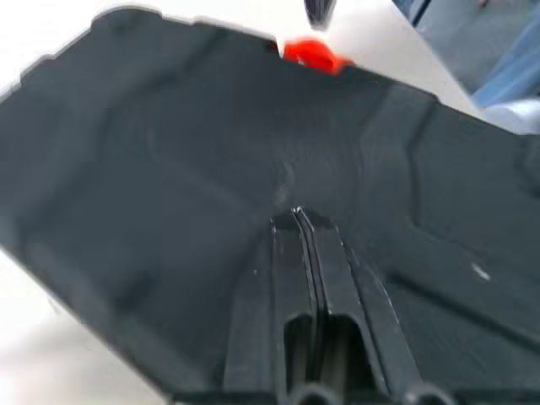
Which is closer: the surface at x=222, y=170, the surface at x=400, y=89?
The surface at x=222, y=170
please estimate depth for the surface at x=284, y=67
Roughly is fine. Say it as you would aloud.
Fifteen centimetres
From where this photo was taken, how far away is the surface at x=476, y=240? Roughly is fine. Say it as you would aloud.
Ten centimetres
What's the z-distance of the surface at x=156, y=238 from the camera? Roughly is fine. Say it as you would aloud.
Ten centimetres
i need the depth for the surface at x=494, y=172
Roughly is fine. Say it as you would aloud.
Twelve centimetres
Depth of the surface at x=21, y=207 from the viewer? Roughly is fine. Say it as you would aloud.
Eleven centimetres
